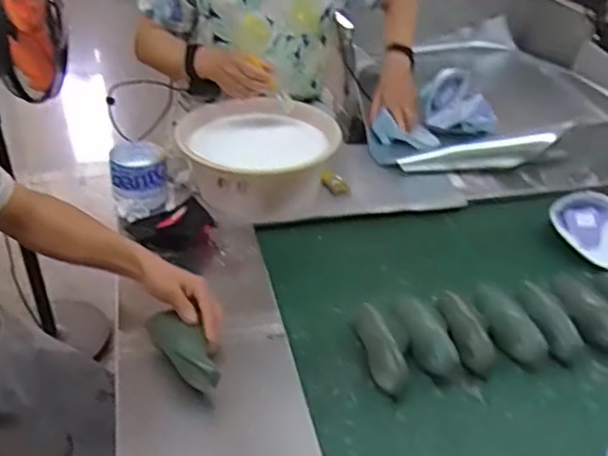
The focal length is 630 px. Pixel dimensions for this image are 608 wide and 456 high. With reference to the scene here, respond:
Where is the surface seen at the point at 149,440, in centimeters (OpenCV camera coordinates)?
(-18.8, 25.8, 77.1)

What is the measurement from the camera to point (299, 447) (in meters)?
0.777

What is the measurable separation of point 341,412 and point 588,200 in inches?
26.11

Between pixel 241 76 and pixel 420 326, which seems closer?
pixel 420 326

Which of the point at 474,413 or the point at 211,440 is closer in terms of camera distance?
the point at 211,440

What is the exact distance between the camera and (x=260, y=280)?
1058 mm

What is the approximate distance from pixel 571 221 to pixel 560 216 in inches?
0.94

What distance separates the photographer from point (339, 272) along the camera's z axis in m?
1.113

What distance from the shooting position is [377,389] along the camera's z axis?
900 mm

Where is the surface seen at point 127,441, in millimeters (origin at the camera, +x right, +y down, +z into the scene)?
(-214, 260, 768)

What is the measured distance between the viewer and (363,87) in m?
1.485

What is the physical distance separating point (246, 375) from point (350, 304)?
248 millimetres

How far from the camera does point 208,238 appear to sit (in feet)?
3.659

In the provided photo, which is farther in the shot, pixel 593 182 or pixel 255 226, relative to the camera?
pixel 593 182

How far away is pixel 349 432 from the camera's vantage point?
84.2 cm

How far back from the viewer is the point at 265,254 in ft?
3.693

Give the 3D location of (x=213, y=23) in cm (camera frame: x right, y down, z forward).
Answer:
(-18.4, -41.6, 128.8)

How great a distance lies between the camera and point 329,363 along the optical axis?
0.933 meters

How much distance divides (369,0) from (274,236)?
607 mm

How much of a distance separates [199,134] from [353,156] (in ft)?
1.133

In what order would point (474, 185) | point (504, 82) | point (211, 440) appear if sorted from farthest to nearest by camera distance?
point (504, 82), point (474, 185), point (211, 440)

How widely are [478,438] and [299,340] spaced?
0.956 feet

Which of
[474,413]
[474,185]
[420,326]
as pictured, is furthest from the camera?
[474,185]
